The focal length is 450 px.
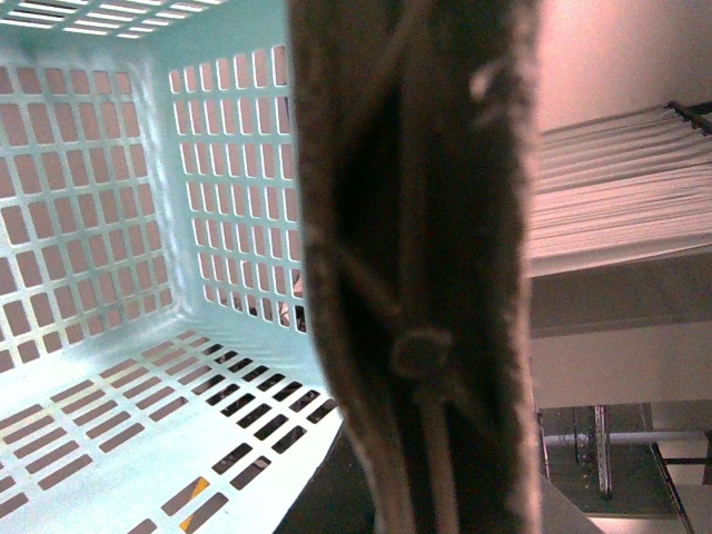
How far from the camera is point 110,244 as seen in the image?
30.7 centimetres

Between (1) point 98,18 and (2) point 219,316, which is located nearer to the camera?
(1) point 98,18

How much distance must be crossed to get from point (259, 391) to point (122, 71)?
0.771 ft

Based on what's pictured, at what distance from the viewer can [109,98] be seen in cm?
29.5

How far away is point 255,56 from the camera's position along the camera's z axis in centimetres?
25.9

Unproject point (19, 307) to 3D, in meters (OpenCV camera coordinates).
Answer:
(-0.190, 0.019, 0.248)

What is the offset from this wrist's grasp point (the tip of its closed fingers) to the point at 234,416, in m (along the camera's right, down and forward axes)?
(-0.080, 0.063, 0.151)

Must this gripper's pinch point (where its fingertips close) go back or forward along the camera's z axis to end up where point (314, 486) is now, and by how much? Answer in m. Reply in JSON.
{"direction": "back", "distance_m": 0.041}

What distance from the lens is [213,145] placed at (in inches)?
11.58

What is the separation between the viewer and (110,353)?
1.045 feet

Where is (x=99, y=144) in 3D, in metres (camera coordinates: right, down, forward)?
(-0.169, -0.085, 0.291)

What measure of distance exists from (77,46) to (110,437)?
0.776 feet

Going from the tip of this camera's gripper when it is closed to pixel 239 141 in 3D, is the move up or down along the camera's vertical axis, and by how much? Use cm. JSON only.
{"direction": "up", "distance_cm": 10.1}

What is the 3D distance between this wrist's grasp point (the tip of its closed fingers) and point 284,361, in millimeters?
238

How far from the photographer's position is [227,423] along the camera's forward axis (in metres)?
0.27

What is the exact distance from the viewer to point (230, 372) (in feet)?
0.94

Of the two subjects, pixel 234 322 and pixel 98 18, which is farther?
pixel 234 322

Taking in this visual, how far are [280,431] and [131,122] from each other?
23.4cm

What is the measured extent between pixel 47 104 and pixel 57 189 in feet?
0.17

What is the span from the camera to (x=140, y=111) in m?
0.31

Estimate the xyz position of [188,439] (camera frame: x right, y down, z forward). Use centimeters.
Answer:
(-9.7, 9.6, 25.5)

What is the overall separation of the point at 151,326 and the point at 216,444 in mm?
126

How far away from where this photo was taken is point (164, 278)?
34.6cm

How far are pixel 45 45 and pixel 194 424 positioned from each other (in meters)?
0.24
